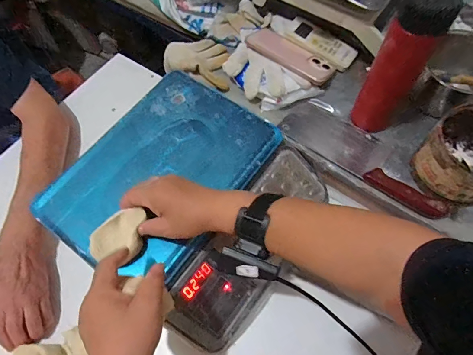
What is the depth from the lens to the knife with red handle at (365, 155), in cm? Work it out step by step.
Edges: (288, 112), (452, 210)
Physical span across the view ~ 30.4 cm
Span in the image = sqrt((452 - 288)**2 + (210 - 112)**2) = 191 px
Focal length ~ 320 px
Depth = focal length * physical span / span in the image = 320 * 30.4 / 191 = 50.9 cm
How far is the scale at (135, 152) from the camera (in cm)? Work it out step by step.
Edges: (77, 159), (266, 303)
Physical span across the view ~ 36.6 cm
Span in the image = sqrt((266 - 77)**2 + (303 - 159)**2) = 238 px
Depth = focal length * physical span / span in the image = 320 * 36.6 / 238 = 49.2 cm
